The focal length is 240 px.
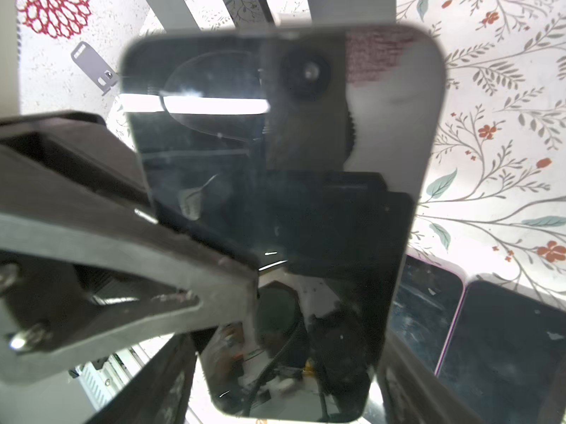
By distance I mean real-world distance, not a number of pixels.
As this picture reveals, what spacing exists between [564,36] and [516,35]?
0.109 feet

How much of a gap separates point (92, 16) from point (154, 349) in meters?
0.714

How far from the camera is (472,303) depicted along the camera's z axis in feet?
0.634

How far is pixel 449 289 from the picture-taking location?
0.201 meters

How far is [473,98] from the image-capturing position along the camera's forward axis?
0.225m

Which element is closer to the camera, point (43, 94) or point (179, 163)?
point (179, 163)

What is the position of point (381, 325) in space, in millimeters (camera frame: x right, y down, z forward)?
(30, 33, 74)

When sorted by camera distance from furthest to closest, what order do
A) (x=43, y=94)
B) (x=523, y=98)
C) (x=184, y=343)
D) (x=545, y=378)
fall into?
(x=43, y=94), (x=523, y=98), (x=545, y=378), (x=184, y=343)

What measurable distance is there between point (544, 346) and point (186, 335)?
243mm

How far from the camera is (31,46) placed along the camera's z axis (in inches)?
19.78

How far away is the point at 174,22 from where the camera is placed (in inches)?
12.64

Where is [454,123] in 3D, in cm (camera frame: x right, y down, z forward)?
(16.9, -8.1, 22.9)

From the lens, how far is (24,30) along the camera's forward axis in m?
0.488

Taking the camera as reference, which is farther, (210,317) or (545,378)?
(545,378)

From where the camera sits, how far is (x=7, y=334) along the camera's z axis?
0.069 m

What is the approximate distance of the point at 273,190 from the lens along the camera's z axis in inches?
2.47

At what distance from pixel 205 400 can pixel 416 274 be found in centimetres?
29.1
